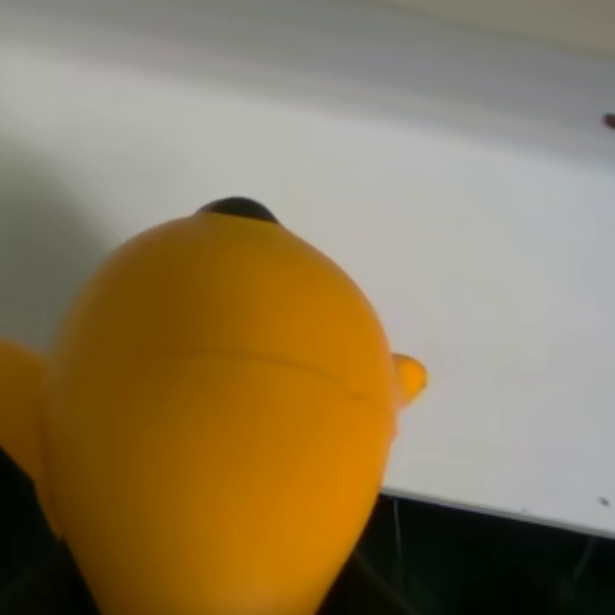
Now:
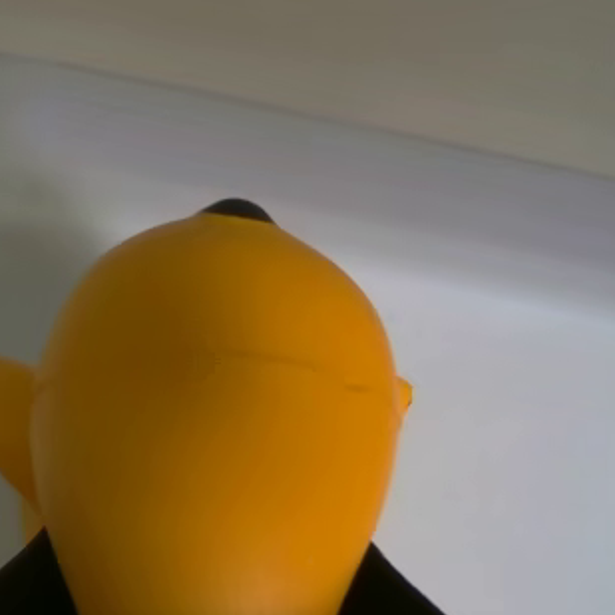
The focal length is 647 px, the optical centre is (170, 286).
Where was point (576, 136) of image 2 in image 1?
[527, 6]
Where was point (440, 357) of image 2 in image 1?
[394, 192]
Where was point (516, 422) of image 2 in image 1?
[456, 245]
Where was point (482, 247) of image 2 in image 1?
[438, 105]
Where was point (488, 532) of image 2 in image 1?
[426, 328]
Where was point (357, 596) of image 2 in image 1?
on the gripper
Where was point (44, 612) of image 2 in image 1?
on the gripper
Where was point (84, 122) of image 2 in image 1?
out of view
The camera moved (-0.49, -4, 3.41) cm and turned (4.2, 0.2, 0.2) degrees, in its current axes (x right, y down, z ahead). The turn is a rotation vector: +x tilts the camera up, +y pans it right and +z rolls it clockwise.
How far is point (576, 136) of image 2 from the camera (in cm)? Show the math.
Match in image 1: (527, 6)
Lens distortion: small
Corrected for the turn = (527, 6) rotated by (-4.2, -0.2, -0.2) degrees = (513, 60)
Disparity in y = 60 - 136 = -76 px
Pixels from centre = 60 - 286 = -226 px
Depth = (focal length * move down - pixels from centre * move ahead) / disparity = (647 * (-4) - (-226) * 3.41) / (-76) = (-2588 - (-770.66)) / (-76) = -1817.34 / (-76) = 23.9 cm
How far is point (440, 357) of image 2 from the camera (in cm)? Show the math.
Match in image 1: (394, 192)
Lens distortion: small
Corrected for the turn = (394, 192) rotated by (-4.2, -0.2, -0.2) degrees = (389, 239)
Disparity in y = 239 - 357 = -118 px
Pixels from centre = 239 - 286 = -47 px
Depth = (focal length * move down - pixels from centre * move ahead) / disparity = (647 * (-4) - (-47) * 3.41) / (-118) = (-2588 - (-160.27)) / (-118) = -2427.73 / (-118) = 20.6 cm
